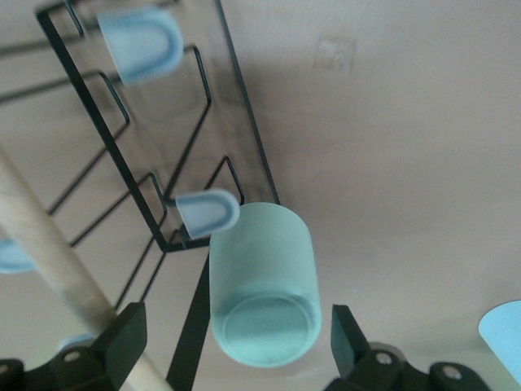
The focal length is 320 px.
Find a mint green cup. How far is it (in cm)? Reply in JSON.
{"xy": [261, 276], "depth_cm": 16.6}
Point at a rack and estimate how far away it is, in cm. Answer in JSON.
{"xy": [123, 168], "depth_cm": 28.7}
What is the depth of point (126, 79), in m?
0.11
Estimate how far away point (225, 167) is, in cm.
28.7
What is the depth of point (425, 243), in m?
0.32
